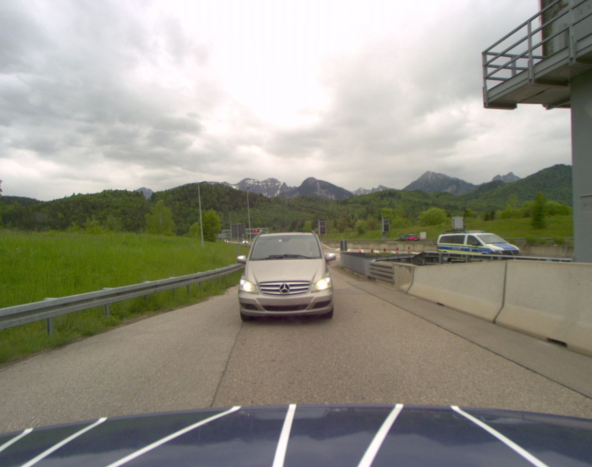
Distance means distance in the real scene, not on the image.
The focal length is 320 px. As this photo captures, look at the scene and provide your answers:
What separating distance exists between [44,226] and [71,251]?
89.6 feet

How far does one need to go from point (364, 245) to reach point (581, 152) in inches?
1613

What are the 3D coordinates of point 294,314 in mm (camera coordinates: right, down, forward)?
(-13, 1489, 5743)

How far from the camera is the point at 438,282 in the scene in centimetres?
781

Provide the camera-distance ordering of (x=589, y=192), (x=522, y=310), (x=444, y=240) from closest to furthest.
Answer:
(x=522, y=310) → (x=589, y=192) → (x=444, y=240)

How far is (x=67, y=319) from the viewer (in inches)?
213

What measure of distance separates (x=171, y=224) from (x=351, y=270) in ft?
165

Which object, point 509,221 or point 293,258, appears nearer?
point 293,258

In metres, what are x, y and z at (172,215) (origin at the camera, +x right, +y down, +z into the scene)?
(-23.99, -3.33, 61.58)

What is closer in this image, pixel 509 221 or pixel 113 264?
pixel 113 264

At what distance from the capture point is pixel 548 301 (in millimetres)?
4701

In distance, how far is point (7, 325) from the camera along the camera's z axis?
4.43m

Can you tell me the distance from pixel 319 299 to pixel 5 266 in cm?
877

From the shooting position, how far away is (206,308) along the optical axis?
337 inches

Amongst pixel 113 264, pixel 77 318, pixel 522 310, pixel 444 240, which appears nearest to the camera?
pixel 522 310

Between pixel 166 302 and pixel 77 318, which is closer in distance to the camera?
pixel 77 318

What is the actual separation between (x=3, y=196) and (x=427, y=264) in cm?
4083

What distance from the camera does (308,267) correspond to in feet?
21.0

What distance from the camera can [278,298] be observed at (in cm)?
573

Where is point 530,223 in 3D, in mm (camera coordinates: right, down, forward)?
(38191, -1591, 51761)

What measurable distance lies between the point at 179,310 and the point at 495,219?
67863 millimetres

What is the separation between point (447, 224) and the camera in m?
69.7

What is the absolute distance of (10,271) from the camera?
8159 millimetres
